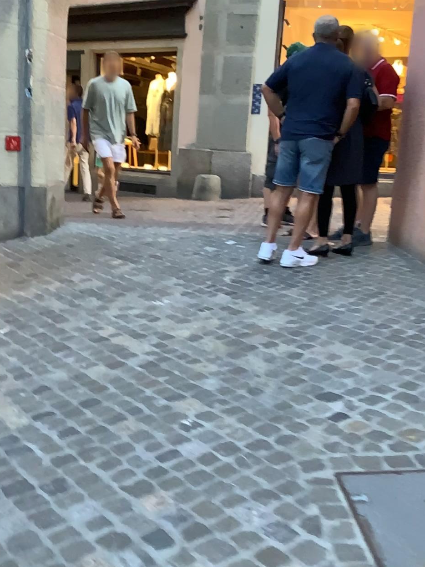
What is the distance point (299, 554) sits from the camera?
6.57ft

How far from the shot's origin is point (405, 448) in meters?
2.58

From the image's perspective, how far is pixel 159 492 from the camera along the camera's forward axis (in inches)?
91.8

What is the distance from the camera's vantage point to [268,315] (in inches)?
163

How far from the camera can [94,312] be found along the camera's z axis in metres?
4.35

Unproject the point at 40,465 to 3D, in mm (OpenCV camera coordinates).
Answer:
(-599, 633, 2525)

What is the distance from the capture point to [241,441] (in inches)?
105

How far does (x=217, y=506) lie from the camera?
225cm

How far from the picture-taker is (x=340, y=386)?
3131 mm

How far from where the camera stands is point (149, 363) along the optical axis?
349cm

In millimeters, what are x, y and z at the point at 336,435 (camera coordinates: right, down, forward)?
(456, 555, 2699)

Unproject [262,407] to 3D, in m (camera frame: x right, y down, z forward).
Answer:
(0.20, 0.50, 2.96)
